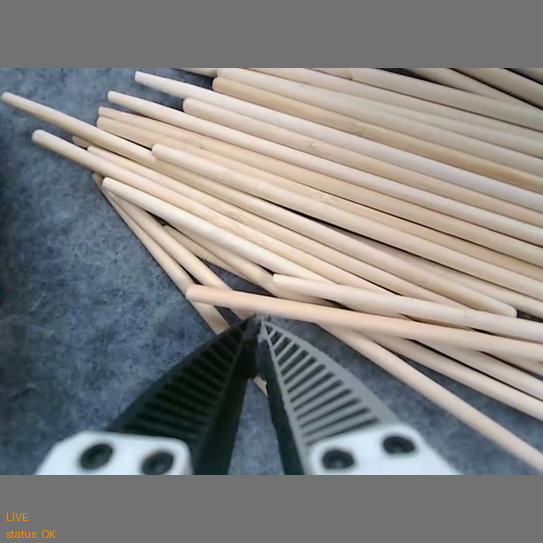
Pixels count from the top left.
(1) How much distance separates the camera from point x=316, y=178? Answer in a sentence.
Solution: The camera's distance to point x=316, y=178 comes out to 0.129 m.
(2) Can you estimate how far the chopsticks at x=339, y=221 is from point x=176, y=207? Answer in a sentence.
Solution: Taking depth into account, point x=176, y=207 and the chopsticks at x=339, y=221 are 0.055 m apart.
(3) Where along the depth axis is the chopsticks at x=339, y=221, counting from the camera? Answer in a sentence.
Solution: From where the picture was taken, the chopsticks at x=339, y=221 are about 0.128 m away.
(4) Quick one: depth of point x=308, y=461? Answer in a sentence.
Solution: From the viewpoint of this photo, point x=308, y=461 is 0.070 m away.
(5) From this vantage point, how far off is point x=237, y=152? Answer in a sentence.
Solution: Looking through the camera, point x=237, y=152 is about 0.132 m away.
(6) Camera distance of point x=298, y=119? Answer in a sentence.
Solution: Measured from the camera, point x=298, y=119 is 0.132 m away.
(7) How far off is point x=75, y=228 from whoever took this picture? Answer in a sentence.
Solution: The depth of point x=75, y=228 is 0.142 m.
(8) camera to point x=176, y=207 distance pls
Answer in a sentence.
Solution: The depth at point x=176, y=207 is 0.128 m.
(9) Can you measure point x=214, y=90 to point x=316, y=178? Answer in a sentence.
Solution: From point x=214, y=90 to point x=316, y=178 it is 0.050 m.
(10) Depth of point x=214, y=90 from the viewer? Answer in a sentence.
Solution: Point x=214, y=90 has a depth from the camera of 0.138 m.
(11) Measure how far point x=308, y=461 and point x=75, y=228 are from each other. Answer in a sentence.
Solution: The distance separating point x=308, y=461 and point x=75, y=228 is roughly 0.119 m.
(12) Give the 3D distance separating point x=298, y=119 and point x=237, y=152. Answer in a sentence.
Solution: The direct distance between point x=298, y=119 and point x=237, y=152 works out to 0.024 m.
